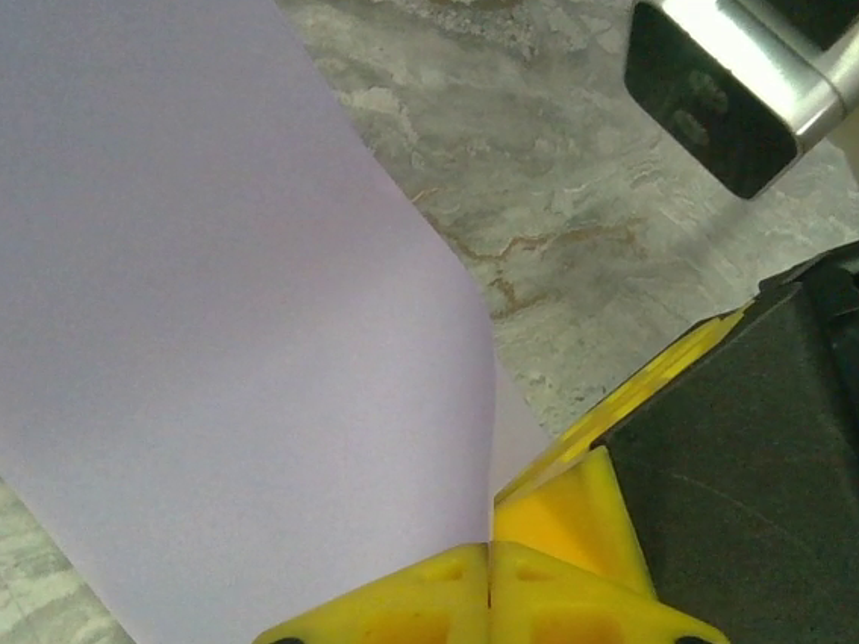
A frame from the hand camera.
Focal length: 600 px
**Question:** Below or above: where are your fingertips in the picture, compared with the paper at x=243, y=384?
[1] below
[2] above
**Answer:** [1]

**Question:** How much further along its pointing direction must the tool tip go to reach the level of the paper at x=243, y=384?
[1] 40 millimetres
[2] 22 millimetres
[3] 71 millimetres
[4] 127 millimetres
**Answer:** [1]

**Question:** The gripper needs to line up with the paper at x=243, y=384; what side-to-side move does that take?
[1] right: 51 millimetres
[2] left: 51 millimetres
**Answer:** [2]

